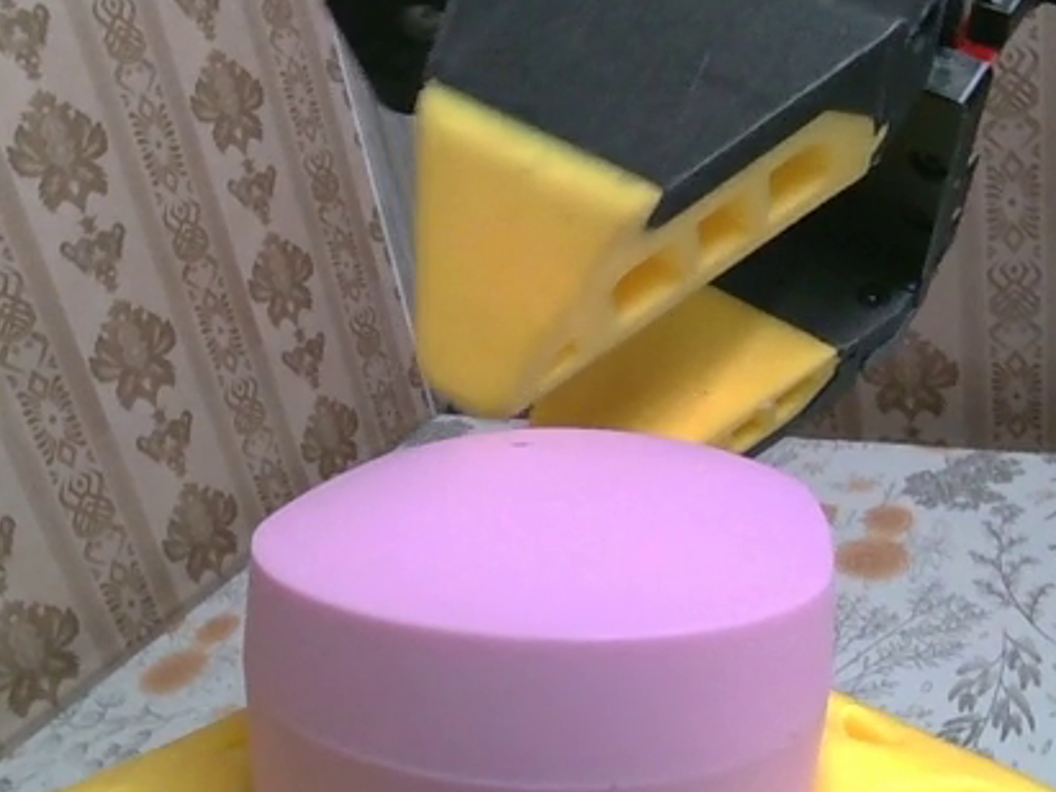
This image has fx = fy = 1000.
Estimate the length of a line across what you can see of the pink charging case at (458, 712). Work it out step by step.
Actual size ≈ 3.6 cm
Edge pixels: (250, 712), (823, 712)
Apparent size = 823 - 250 = 573 px
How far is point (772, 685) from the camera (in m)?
0.057
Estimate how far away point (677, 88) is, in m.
0.115
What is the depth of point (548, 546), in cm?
6.5
